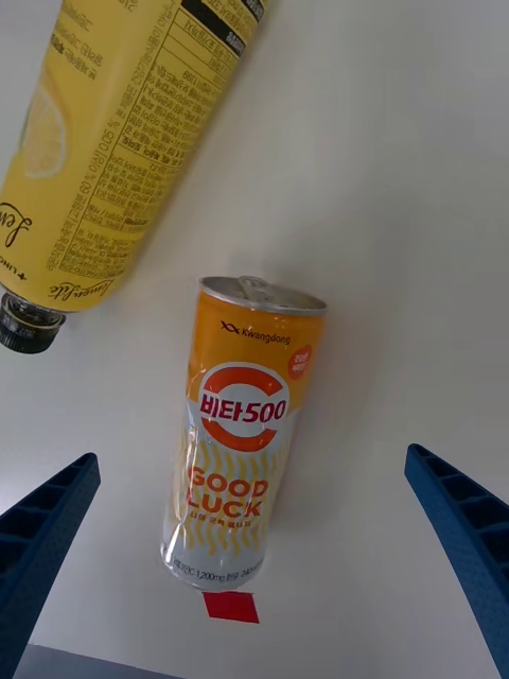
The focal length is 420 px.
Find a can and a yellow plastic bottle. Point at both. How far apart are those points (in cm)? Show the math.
Can: pixel (242, 430), depth ≈ 15.6 cm
Yellow plastic bottle: pixel (117, 138), depth ≈ 15.4 cm
Offset across the image ≈ 11.9 cm
Depth offset = 15.6 - 15.4 = 0.2 cm
Distance = sqrt(offset across the image^2 + depth offset^2) = sqrt(11.9^2 + 0.2^2) = 11.9 cm
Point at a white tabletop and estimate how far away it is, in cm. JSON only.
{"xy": [403, 212], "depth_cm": 16.4}
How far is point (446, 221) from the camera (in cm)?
15.8
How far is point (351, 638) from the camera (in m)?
0.21
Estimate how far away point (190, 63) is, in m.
0.15
